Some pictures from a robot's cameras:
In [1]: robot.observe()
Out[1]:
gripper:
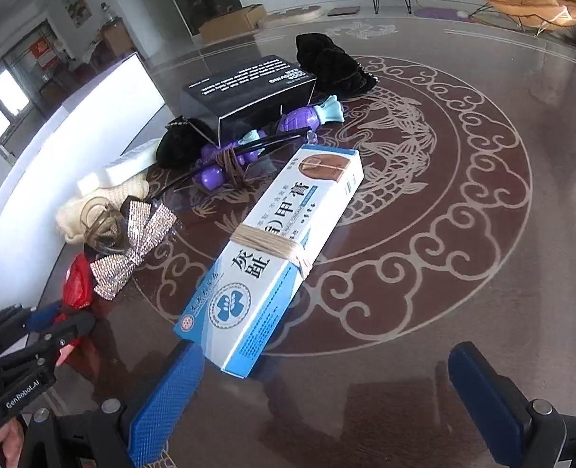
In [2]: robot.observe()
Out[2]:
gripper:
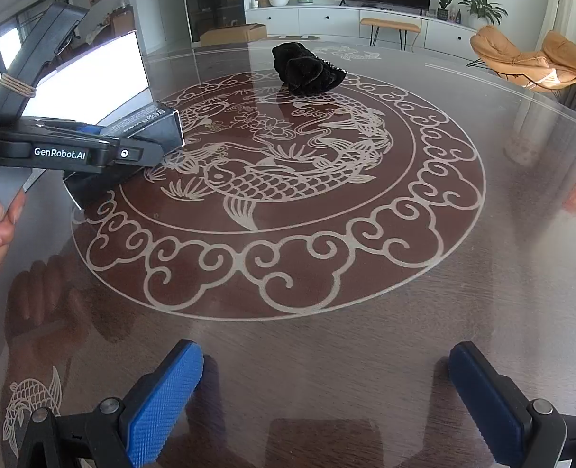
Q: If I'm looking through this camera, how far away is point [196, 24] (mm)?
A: Approximately 2706 mm.
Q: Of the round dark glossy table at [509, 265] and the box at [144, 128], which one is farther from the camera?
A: The box, I'd say.
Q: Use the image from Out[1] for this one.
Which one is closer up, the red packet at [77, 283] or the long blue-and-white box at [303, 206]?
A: Should be the long blue-and-white box.
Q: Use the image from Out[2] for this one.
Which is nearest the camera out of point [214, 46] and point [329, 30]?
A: Point [214, 46] is closest.
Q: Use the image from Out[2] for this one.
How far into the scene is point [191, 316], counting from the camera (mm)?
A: Its depth is about 123 mm.
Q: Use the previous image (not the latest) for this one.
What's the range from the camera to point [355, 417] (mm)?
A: Its depth is about 106 mm.
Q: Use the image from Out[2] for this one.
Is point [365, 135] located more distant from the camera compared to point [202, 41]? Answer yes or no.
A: No.
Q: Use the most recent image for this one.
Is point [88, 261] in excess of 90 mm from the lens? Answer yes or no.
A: Yes.
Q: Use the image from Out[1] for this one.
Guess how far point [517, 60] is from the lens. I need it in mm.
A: Estimated at 215 mm.
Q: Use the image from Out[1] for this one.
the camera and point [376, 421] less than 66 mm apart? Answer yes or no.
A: No.
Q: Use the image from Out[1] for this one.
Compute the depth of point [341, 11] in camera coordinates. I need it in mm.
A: About 1984 mm from the camera.
